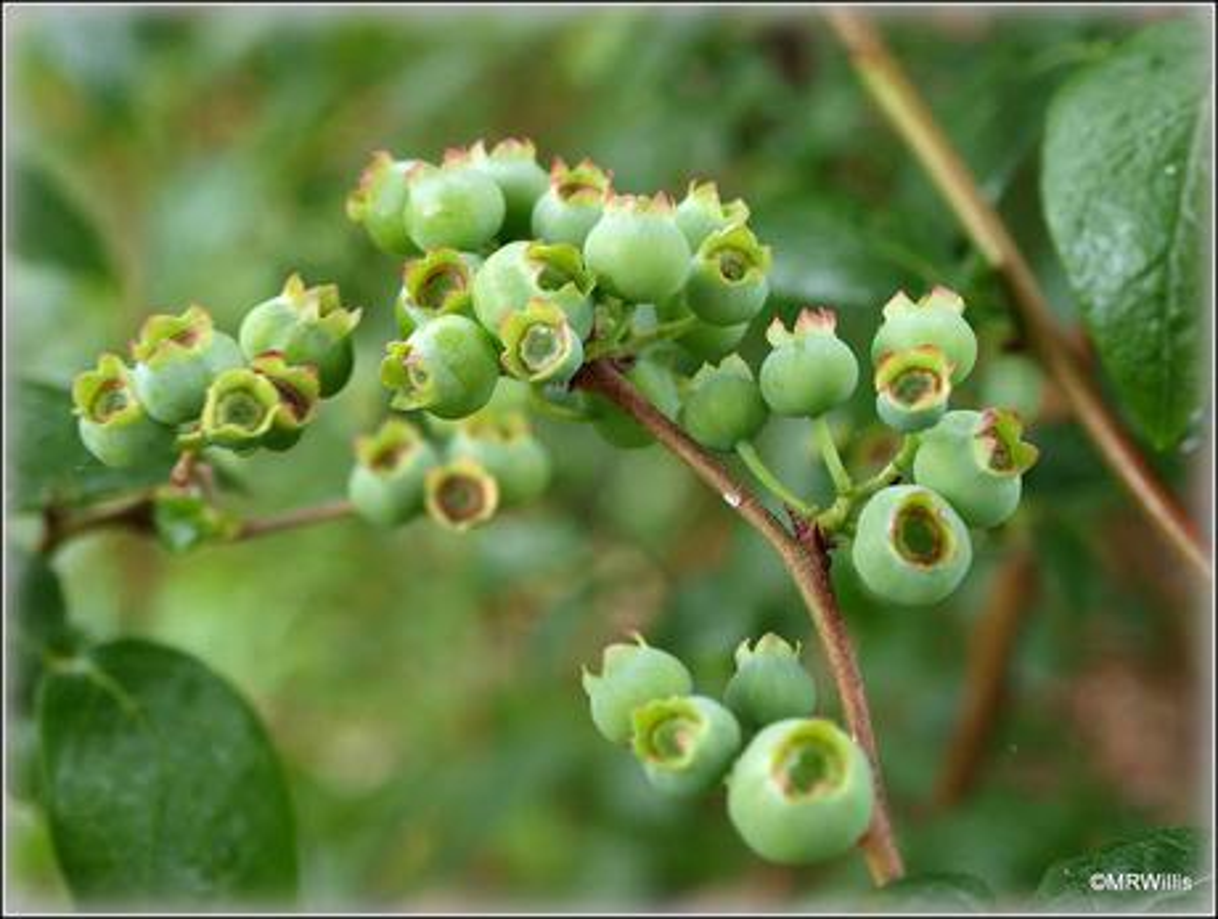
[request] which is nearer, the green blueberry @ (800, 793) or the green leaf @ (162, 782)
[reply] the green blueberry
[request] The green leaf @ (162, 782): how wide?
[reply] 0.020 m
